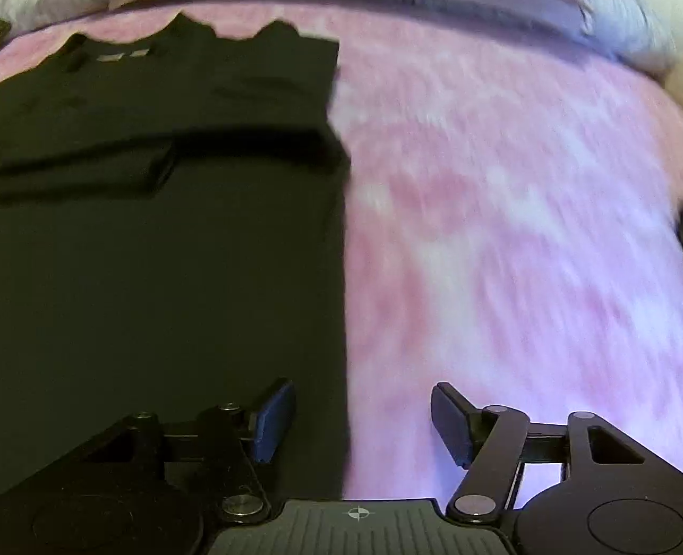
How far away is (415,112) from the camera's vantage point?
316mm

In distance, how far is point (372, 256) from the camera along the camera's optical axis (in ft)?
0.743

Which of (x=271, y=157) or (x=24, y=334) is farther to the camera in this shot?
(x=271, y=157)

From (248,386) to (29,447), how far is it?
0.128 m

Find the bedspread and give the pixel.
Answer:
(518, 225)

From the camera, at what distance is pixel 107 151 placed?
0.827 feet

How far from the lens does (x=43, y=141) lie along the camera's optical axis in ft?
0.831

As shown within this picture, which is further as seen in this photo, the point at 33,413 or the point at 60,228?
the point at 60,228

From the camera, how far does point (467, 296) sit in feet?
0.713

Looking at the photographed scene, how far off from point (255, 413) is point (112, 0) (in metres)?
0.625

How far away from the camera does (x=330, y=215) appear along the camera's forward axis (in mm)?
240

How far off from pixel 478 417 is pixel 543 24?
64.4 cm

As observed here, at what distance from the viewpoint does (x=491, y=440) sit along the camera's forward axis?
77mm

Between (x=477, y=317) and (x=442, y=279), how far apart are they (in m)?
0.030

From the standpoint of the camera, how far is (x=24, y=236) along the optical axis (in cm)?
20.7

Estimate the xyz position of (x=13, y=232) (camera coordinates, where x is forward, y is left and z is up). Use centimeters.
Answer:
(20.6, 22.8, 3.5)

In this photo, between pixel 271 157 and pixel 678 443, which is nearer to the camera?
pixel 678 443

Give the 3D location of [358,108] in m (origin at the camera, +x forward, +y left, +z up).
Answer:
(0.308, -0.013, 0.139)
